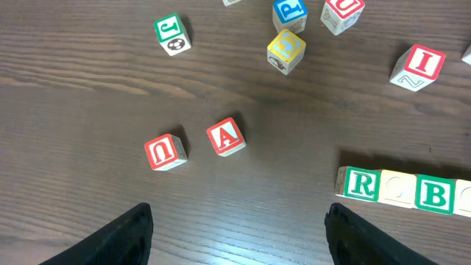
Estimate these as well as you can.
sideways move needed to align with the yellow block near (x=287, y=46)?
53 millimetres right.

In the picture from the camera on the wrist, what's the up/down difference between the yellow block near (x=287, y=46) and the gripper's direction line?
A correction of 43 millimetres up.

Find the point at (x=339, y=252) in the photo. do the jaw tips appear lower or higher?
The jaw tips are higher in the photo.

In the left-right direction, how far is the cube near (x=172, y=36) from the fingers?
It comes to 73 millimetres left.

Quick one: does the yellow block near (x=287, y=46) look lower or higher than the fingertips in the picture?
In the picture, the yellow block near (x=287, y=46) appears higher than the fingertips.

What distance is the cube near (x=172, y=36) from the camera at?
About 272 millimetres from the camera.

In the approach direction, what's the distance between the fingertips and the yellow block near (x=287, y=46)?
About 194 millimetres along the axis.

